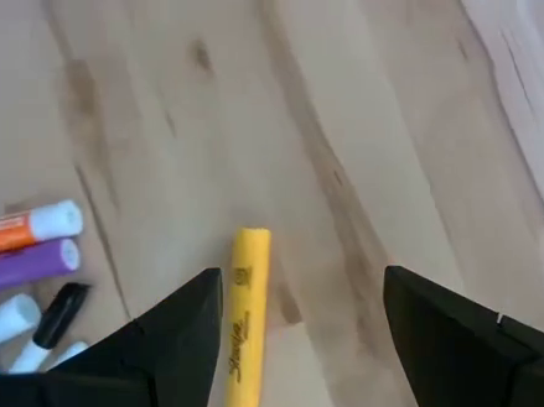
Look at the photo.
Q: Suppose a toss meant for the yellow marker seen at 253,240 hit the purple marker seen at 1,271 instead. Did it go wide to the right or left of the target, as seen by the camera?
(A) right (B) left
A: (B)
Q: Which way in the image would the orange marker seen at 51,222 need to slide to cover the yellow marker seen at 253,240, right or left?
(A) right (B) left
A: (A)
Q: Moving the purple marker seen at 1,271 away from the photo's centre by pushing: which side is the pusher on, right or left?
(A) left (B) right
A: (B)
